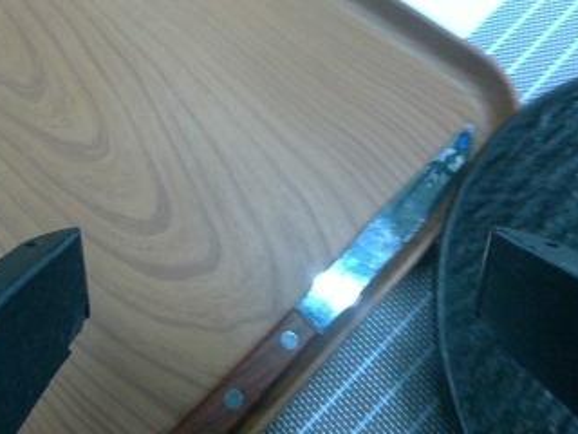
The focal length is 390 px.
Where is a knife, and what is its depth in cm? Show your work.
Location: (365, 248)
Endpoints: (320, 276), (351, 306)
Size in pixels = √((351 − 320)² + (306 − 276)²) = 43 px
Real size ≈ 1.5 cm
Depth = focal length × real size / size in pixels = 390 × 1.5 / 43 = 13.6 cm
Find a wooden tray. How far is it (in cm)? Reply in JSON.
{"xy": [132, 136], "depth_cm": 17.6}
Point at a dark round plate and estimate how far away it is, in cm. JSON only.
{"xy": [548, 181], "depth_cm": 14.3}
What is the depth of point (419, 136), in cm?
16.7
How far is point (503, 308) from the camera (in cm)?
8.4
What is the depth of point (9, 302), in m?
0.064
